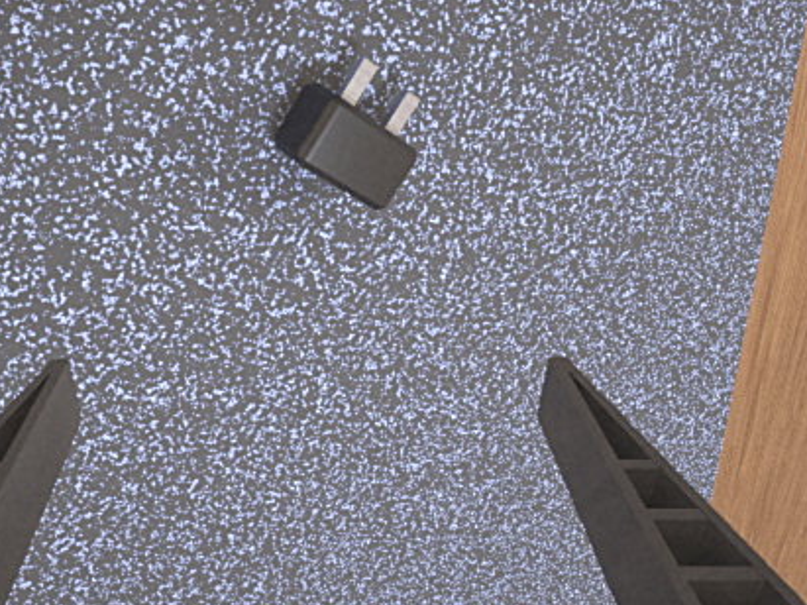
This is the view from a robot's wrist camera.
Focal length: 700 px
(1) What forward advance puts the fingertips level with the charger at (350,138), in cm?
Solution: Estimated 11.9 centimeters.
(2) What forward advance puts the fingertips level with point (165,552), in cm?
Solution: Estimated 11.4 centimeters.
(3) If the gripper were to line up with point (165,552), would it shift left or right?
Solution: For point (165,552), it's left.
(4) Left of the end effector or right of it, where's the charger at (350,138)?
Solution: The answer is right.
